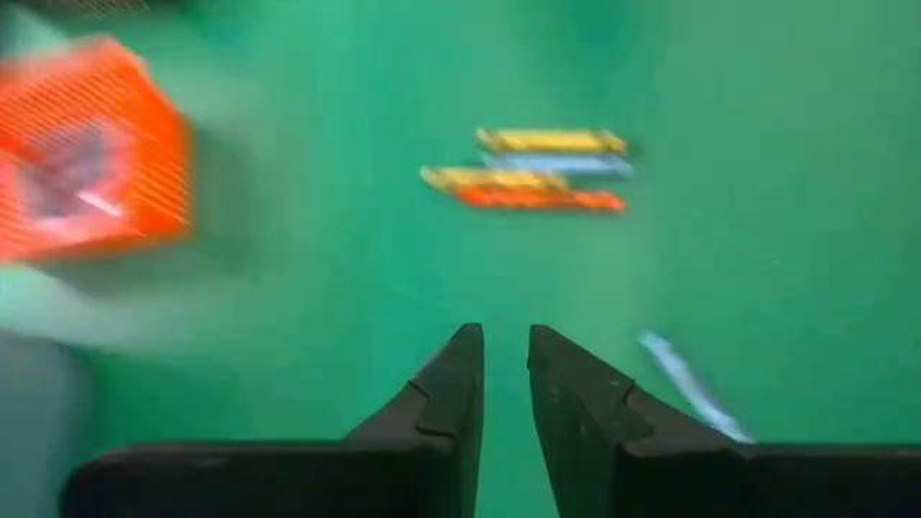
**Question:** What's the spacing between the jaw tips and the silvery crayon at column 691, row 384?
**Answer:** 16.8 centimetres

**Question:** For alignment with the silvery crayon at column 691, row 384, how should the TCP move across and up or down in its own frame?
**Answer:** right by 10.4 centimetres and down by 8.3 centimetres

